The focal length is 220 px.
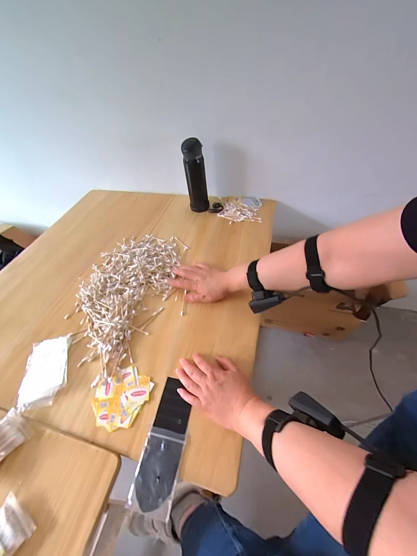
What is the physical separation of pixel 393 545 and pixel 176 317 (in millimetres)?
432

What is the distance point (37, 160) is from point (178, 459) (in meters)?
1.297

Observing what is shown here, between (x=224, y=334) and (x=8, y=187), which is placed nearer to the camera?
(x=224, y=334)

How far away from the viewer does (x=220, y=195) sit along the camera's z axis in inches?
34.66

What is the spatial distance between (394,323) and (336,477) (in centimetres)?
112.6

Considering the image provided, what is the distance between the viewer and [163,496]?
0.326m

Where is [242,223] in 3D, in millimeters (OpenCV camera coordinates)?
(111, -178, 727)

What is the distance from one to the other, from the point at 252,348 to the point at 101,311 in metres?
0.359

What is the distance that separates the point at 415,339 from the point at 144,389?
1.177 metres

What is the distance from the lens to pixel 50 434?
1.277 ft

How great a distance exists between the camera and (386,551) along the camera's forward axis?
0.496 ft

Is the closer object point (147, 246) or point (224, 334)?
point (224, 334)

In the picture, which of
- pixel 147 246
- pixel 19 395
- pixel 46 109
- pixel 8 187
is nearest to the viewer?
pixel 19 395

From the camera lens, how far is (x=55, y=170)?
1064 millimetres

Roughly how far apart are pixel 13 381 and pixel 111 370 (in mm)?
212

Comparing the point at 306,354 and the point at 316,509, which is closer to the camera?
the point at 316,509

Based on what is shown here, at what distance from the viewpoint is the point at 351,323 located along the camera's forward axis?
92.6 centimetres

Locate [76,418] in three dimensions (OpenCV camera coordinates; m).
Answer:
(-0.239, 0.255, 0.404)

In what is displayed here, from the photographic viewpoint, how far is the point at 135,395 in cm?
41.8

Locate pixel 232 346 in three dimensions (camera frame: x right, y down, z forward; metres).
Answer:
(0.051, 0.146, 0.471)

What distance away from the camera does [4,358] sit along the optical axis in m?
0.492

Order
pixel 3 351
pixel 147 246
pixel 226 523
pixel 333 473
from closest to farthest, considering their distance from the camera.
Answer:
pixel 333 473, pixel 226 523, pixel 3 351, pixel 147 246

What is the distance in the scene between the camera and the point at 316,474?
0.703 feet
